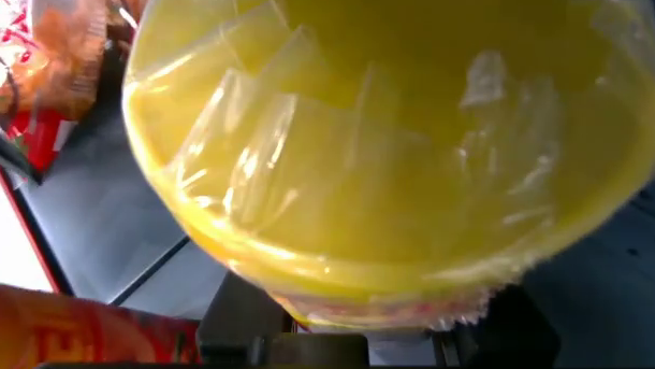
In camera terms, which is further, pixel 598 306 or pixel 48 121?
pixel 48 121

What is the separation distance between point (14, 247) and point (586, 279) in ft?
1.422

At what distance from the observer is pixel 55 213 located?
0.307 m

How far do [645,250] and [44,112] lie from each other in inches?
18.44

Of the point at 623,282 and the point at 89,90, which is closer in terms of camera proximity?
the point at 623,282

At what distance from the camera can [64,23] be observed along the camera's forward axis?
0.284 m

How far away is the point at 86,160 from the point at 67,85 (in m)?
0.069

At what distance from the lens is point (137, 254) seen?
0.276m

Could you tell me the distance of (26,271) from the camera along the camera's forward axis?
287mm

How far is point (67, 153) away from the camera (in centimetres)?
33.8

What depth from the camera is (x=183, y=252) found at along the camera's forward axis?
0.271 m

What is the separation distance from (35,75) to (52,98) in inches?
0.93

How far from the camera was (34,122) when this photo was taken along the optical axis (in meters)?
0.320

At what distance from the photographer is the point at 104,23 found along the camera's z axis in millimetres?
307

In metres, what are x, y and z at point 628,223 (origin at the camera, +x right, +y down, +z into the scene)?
(0.170, 0.022, 0.199)

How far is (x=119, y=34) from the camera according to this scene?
327 millimetres

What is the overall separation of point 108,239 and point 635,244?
0.366 m

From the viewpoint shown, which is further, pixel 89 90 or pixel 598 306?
pixel 89 90

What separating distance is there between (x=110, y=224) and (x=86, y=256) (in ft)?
0.097

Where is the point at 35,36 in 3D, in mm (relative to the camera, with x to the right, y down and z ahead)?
(-234, -119, 283)

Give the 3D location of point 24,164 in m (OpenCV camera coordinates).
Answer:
(-0.276, -0.019, 0.322)
